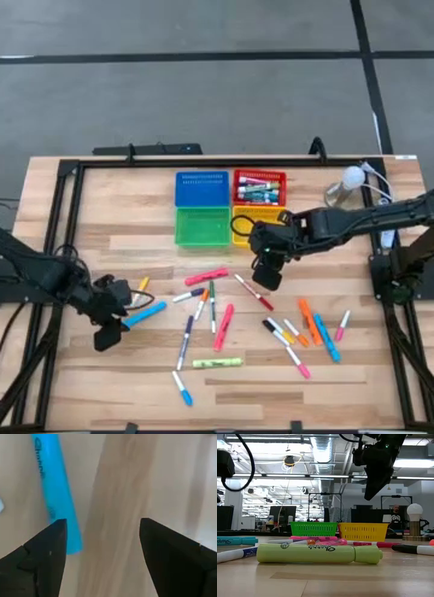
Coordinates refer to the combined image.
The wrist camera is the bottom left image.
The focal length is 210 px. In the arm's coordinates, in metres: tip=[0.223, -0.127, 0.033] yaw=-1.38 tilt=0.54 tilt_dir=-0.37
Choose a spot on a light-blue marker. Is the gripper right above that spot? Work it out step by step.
Light-blue marker: at (47, 457)
Where the gripper would land: (80, 524)
Gap right in the picture: about -0.027 m
Gap up in the picture: about 0.044 m
Picture right, in the arm's axes = (cos(yaw), sin(yaw)) = (cos(-1.38), sin(-1.38)) = (0.190, -0.982)
Picture up, in the arm's axes = (-sin(yaw), cos(yaw)) = (0.982, 0.190)
Move = gap right * picture right + gap up * picture up = -0.027 * (0.190, -0.982) + 0.044 * (0.982, 0.190) = (0.038, 0.035) m
Goal = tip + move = (0.223, -0.127) + (0.038, 0.035) = (0.261, -0.092) m
Length of the move = sqrt(0.038^2 + 0.035^2) = 0.052 m
Lined up (within 0.02 m)? 0.052 >= 0.02, so no
